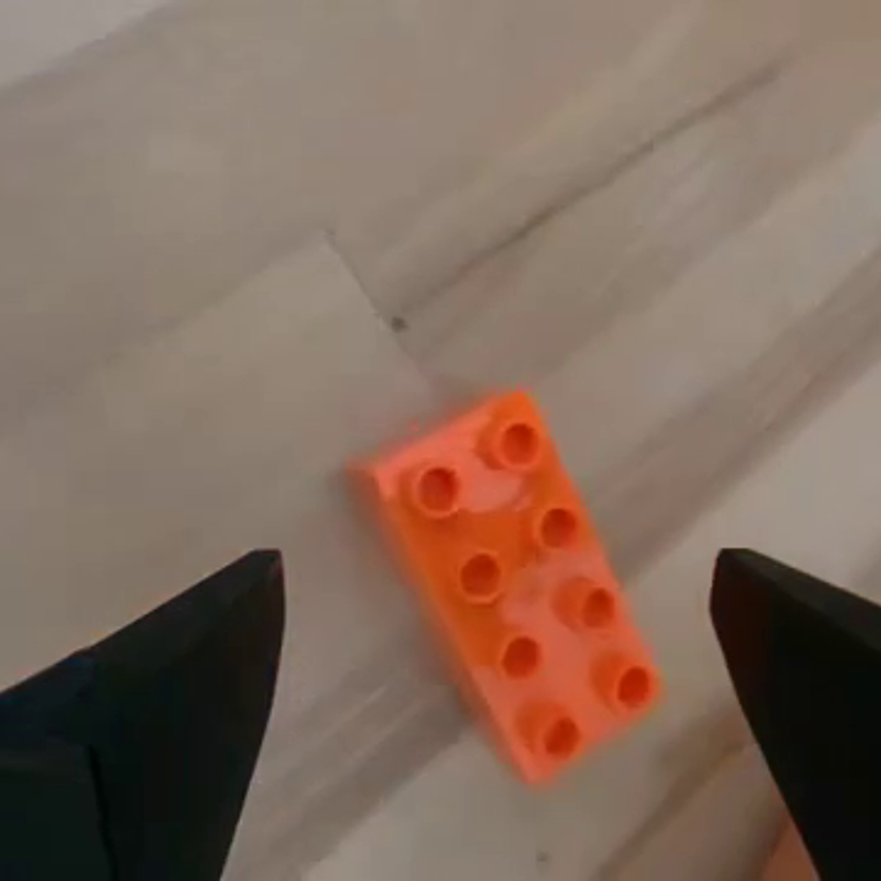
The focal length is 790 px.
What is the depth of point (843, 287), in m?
0.19
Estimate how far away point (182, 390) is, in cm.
14.3
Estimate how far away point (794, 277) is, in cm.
18.5
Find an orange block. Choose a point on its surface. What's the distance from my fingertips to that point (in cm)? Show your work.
Where the fingertips would meet: at (498, 577), depth ≈ 10.9 cm
Orange block: at (485, 522), depth ≈ 13.7 cm
Forward = object depth - fingertip depth = 13.7 - 10.9 = 2.8 cm
Right of the fingertips ≈ 0.1 cm
Down from the fingertips ≈ -0.5 cm
Straight-line distance = sqrt(forward^2 + right^2 + down^2) = sqrt(2.8^2 + 0.1^2 + (-0.5)^2) = 2.8 cm
